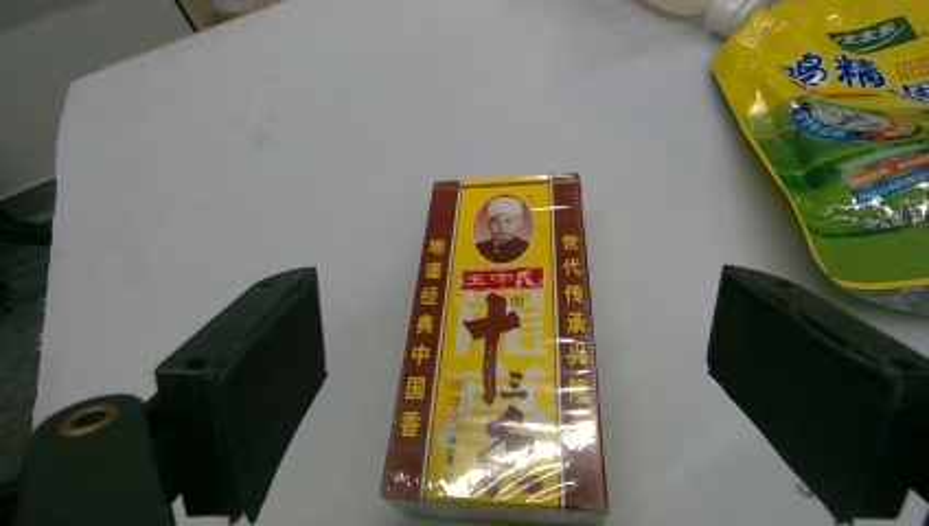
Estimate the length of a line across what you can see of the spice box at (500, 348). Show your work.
Actual size ≈ 5.7 cm
Edges: (406, 348), (592, 348)
Apparent size = 592 − 406 = 186 px
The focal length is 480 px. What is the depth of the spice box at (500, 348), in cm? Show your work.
Distance = focal length × actual size ÷ apparent size = 480 × 5.7 ÷ 186 = 14.7 cm
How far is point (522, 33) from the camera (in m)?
0.302
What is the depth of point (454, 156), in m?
0.240
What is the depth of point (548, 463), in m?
0.124
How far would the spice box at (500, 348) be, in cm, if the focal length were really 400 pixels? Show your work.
Distance = focal length × actual size ÷ apparent size = 400 × 5.7 ÷ 186 = 12.3 cm
